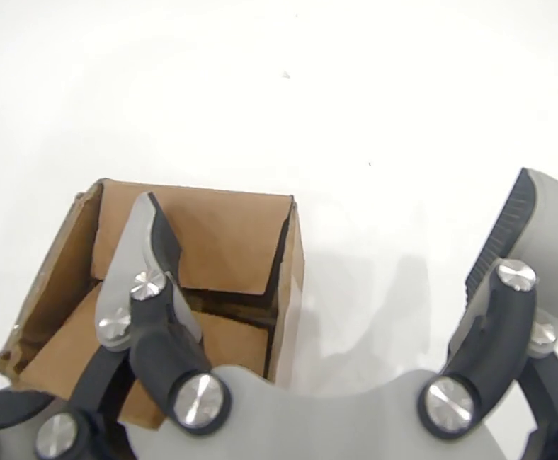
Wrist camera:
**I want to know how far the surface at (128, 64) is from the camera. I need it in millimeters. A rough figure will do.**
281

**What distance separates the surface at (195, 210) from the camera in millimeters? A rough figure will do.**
136

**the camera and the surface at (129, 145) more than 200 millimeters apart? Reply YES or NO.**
YES

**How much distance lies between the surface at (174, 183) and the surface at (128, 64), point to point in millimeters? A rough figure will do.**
134

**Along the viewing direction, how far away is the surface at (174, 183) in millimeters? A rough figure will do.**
230

